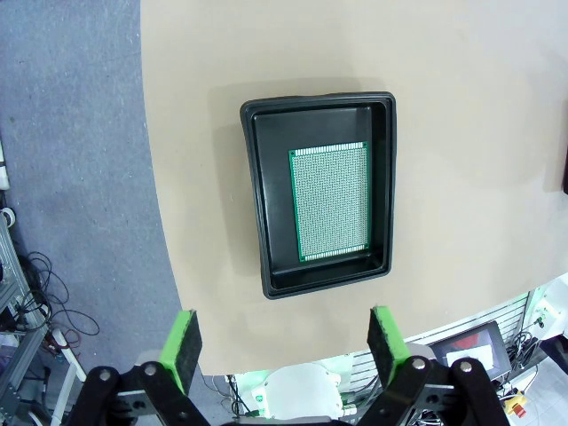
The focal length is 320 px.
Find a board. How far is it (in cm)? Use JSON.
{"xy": [330, 202], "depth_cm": 32.1}
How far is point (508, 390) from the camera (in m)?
0.862
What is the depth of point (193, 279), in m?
0.327
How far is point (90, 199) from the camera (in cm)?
109.3
